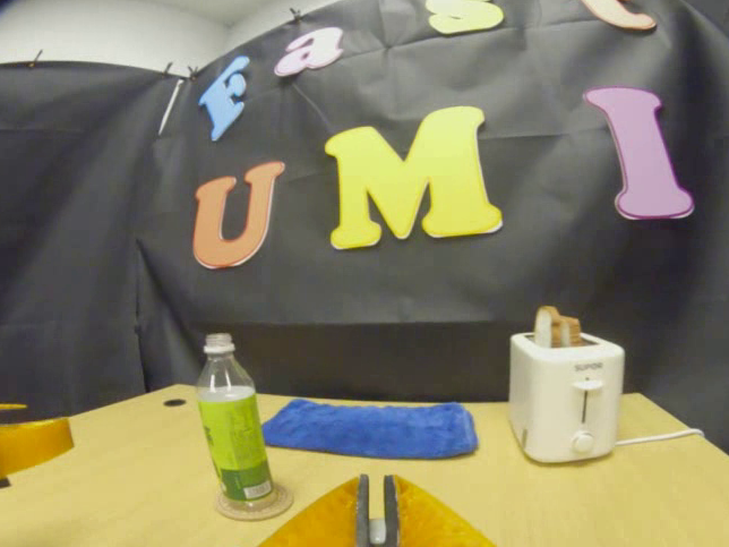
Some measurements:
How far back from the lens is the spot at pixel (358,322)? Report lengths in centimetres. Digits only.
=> 71.7
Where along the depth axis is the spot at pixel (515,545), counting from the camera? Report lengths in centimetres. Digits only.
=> 20.5
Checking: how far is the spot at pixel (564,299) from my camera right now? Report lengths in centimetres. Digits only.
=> 55.4
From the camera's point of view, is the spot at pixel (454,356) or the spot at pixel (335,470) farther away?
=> spot at pixel (454,356)
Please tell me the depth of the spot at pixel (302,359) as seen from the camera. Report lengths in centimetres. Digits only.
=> 75.9
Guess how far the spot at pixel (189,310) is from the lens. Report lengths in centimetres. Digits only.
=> 92.1
